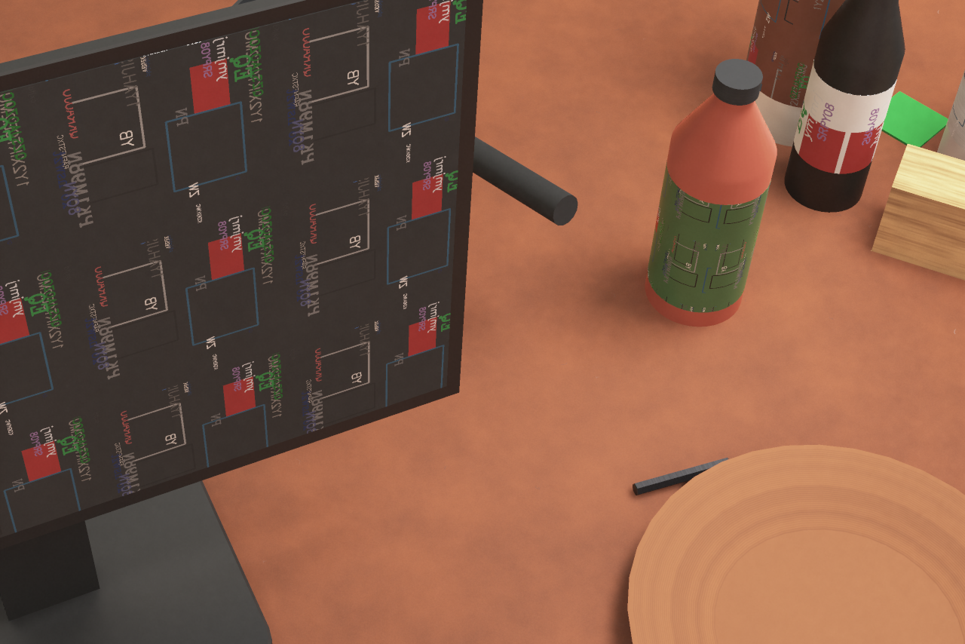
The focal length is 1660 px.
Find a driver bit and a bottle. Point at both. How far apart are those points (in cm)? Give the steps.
Driver bit: pixel (672, 478), depth ≈ 107.3 cm
Bottle: pixel (712, 202), depth ≈ 108.3 cm
Difference in the image plane ≈ 18.1 cm
Depth difference = 108.3 - 107.3 = 1.0 cm
Distance = √(difference in the image plane² + depth difference²) = √(18.1² + 1.0²) = 18.1 cm
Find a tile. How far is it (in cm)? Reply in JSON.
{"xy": [911, 121], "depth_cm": 132.9}
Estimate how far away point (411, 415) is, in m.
1.107
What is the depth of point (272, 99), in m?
0.768
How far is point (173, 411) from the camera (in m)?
0.893
